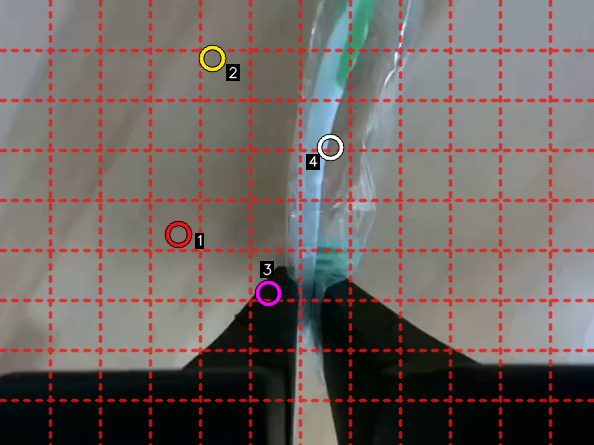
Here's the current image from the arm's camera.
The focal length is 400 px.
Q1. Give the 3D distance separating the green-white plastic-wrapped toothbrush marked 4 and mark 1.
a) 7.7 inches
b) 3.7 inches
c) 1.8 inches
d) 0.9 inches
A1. c

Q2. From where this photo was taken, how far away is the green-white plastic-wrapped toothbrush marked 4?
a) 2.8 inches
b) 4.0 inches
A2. b

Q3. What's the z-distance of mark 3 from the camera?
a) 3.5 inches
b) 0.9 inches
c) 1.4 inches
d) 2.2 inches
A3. a

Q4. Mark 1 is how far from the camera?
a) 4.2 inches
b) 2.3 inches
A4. a

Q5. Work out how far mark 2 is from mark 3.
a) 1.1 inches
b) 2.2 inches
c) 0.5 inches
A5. b

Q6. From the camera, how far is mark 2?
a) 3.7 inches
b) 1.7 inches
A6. a

